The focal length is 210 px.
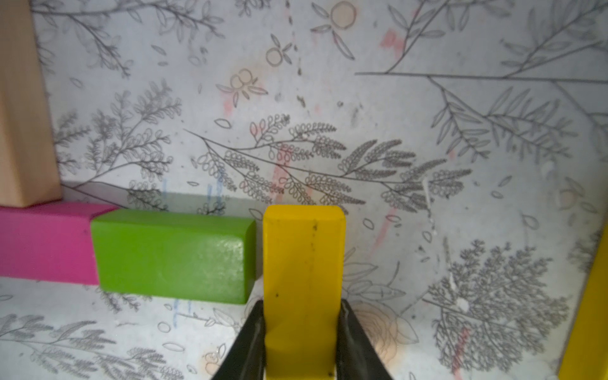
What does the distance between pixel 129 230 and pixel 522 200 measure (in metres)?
0.154

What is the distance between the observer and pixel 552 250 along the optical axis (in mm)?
87

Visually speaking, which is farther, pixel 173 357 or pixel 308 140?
pixel 173 357

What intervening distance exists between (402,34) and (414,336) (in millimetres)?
119

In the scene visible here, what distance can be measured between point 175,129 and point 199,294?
0.064 m

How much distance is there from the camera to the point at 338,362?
0.285 ft

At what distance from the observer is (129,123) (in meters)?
0.089

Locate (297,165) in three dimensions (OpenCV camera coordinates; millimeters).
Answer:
(-2, -9, 87)

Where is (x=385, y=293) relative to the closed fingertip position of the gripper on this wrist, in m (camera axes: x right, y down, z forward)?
(0.037, -0.007, 0.001)

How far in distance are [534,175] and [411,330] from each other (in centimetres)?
7.8

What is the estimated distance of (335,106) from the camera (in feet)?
0.269

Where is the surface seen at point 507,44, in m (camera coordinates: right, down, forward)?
(0.072, -0.047, 0.074)

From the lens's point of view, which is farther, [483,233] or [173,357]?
[173,357]

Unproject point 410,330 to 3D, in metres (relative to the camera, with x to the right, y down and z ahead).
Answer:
(0.051, 0.061, 0.098)

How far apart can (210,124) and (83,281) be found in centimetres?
8.0

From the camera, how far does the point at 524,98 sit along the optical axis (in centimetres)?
7.7

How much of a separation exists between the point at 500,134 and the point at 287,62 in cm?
8.5

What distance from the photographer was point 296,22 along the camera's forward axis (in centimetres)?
7.8

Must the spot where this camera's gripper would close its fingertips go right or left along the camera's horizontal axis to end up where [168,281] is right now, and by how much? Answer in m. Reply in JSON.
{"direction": "left", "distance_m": 0.054}

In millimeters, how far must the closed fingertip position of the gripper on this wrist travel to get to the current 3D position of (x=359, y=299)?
27

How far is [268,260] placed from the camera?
7.7cm

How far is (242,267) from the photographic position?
8.1 cm

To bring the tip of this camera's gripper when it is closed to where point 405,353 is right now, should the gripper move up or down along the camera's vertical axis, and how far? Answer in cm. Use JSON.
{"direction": "down", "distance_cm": 2.2}

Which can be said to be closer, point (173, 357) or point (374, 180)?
point (374, 180)

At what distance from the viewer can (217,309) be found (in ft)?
0.340
